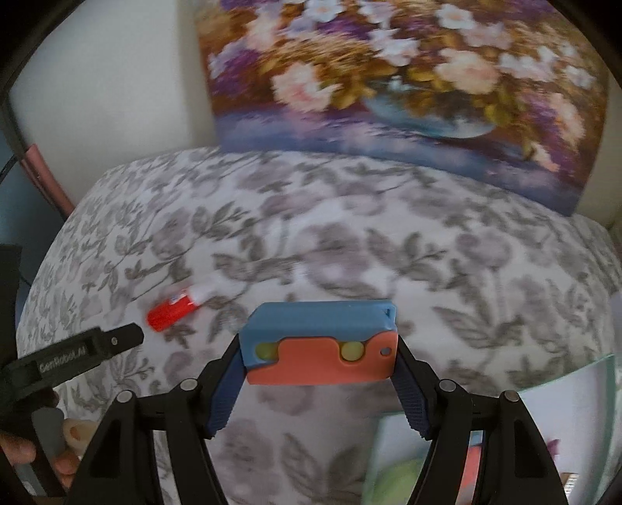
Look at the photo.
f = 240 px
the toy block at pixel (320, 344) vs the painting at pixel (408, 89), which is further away painting
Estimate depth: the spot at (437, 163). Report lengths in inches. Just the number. 10.1
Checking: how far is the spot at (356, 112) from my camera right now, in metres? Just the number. 0.241
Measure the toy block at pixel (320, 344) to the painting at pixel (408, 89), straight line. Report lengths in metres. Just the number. 0.280
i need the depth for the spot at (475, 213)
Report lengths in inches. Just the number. 8.7
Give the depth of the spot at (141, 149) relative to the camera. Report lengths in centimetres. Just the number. 42.0
